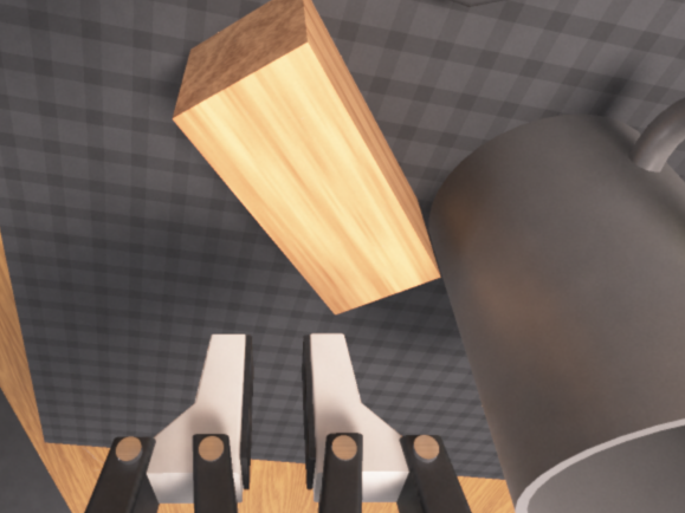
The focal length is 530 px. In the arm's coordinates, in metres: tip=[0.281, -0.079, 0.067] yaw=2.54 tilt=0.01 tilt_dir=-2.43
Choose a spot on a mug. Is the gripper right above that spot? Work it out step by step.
Mug: pixel (616, 319)
Where the gripper would land: (276, 215)
Gap right in the image: about 0.081 m
Gap up in the image: about 0.004 m
Image right, in the arm's axes = (cos(yaw), sin(yaw)) = (cos(2.54), sin(2.54)) = (-0.824, 0.566)
Image up, in the arm's axes = (-sin(yaw), cos(yaw)) = (-0.566, -0.824)
Move = gap right * image right + gap up * image up = 0.081 * (-0.824, 0.566) + 0.004 * (-0.566, -0.824) = (-0.069, 0.043) m
Target = tip + move = (0.281, -0.079) + (-0.069, 0.043) = (0.212, -0.036) m
Length of the move = sqrt((-0.069)^2 + 0.043^2) = 0.081 m
Lined up (within 0.02 m)? 0.081 >= 0.02, so no
